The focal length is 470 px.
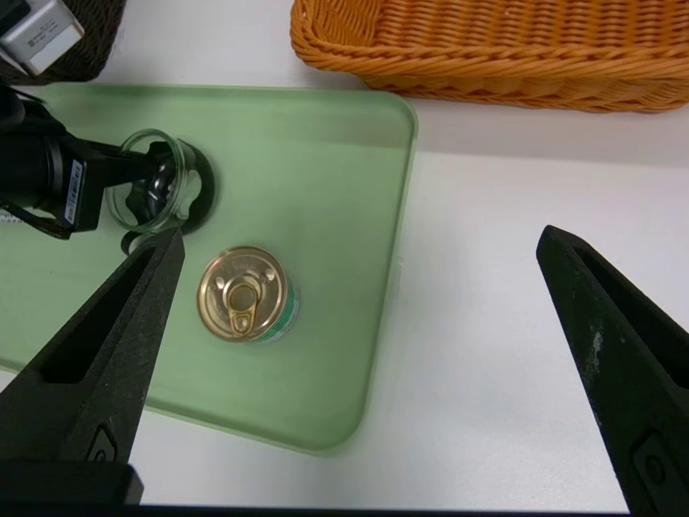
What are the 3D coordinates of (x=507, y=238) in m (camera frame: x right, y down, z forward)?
(0.111, -0.014, 0.326)

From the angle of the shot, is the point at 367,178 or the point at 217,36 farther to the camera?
the point at 217,36

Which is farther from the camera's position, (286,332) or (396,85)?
(396,85)

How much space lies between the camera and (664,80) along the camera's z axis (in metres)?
0.261

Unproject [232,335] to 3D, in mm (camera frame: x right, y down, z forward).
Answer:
(-74, 51, 302)

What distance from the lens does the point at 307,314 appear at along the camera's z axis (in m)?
0.334

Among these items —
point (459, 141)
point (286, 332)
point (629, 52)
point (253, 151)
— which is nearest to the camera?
point (629, 52)

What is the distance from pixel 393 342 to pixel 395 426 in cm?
5.4

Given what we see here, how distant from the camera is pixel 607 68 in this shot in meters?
0.257

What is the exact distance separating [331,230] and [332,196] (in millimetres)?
28

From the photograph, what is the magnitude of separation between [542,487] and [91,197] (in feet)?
1.085

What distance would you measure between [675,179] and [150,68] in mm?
441

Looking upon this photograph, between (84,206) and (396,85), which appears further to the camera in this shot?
(396,85)

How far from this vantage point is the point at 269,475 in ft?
1.006

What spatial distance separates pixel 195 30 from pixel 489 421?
42.5 centimetres

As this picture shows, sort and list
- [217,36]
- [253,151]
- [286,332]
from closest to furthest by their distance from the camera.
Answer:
[286,332] < [253,151] < [217,36]

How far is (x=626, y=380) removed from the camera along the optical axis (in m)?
0.081

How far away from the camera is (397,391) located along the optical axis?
1.012 ft

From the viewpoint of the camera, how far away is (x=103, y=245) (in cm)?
38.3

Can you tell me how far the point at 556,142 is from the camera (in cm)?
34.0

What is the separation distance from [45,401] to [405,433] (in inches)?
10.46

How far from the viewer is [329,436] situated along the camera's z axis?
306mm

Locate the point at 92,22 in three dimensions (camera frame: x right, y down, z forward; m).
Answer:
(-0.236, -0.220, 0.420)
